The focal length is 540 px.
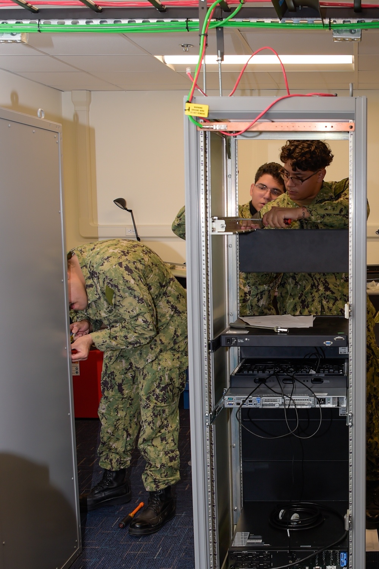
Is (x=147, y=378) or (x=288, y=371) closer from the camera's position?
(x=288, y=371)

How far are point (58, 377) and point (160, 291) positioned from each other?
0.62 m

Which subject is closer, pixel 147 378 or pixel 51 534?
pixel 51 534

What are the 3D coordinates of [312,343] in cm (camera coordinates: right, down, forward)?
(38, 18, 166)

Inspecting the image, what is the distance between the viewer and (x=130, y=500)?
269 centimetres

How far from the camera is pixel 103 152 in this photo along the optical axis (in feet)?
16.2

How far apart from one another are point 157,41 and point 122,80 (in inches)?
46.6

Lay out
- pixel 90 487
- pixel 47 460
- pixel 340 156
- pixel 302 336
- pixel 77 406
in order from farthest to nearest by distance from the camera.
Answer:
pixel 340 156 > pixel 77 406 > pixel 90 487 > pixel 47 460 > pixel 302 336

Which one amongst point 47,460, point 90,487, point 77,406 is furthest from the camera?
point 77,406

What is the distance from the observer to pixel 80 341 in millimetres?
2281

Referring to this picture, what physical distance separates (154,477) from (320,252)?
132 centimetres

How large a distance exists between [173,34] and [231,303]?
6.39 feet

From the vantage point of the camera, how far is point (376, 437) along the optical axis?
7.77 ft

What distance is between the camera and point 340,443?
2.15m

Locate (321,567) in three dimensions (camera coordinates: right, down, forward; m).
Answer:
(0.44, 0.95, 1.80)

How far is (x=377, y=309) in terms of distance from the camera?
13.3 feet

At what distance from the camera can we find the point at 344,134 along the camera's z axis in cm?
175

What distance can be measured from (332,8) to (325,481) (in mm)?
2004

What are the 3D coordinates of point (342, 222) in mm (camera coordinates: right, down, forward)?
(573, -232, 2008)

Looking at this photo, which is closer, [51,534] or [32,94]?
[51,534]

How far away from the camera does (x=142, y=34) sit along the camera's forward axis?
320 centimetres

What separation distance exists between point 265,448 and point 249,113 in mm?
1295

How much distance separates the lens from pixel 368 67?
13.5 ft
